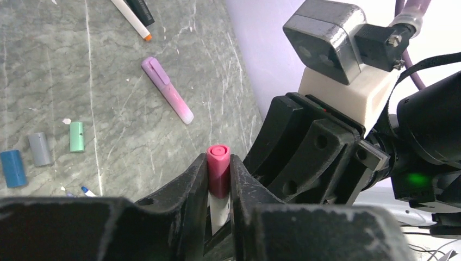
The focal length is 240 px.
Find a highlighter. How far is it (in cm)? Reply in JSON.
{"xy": [151, 65], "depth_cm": 33.2}
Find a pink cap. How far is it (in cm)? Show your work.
Position in the image: (218, 151)
Opposite edges: (218, 144), (218, 198)
Span in pixels = 198 − 144 = 54 px
Real span ≈ 3.0 cm
Distance = focal length × real span / span in pixels = 240 × 3.0 / 54 = 13.3 cm
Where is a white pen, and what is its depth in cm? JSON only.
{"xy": [129, 14], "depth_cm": 32.5}
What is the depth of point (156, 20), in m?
0.38
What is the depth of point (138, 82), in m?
0.33
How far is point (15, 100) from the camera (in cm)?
20.9
